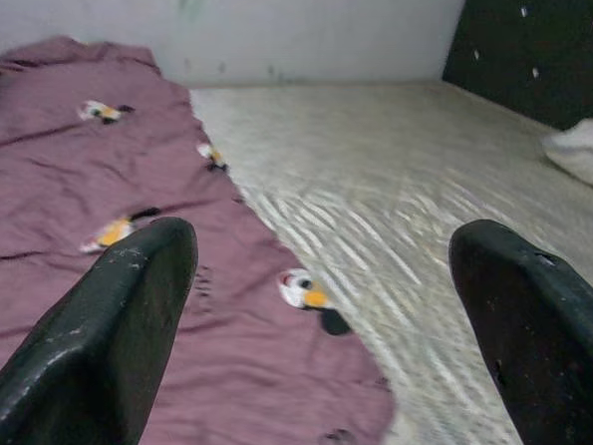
1. Which is further off, the point at <56, 143> or the blanket @ <66, 187>?
The point at <56, 143>
2. Is it the point at <539, 272> or the point at <21, 121> that's closer to the camera?
The point at <539, 272>
3. Which sits closer to the camera, the point at <511, 169> or the point at <580, 439>, in this frame?
The point at <580, 439>
4. From the camera, how far is the point at <235, 402> (inches)? Round it.
17 inches
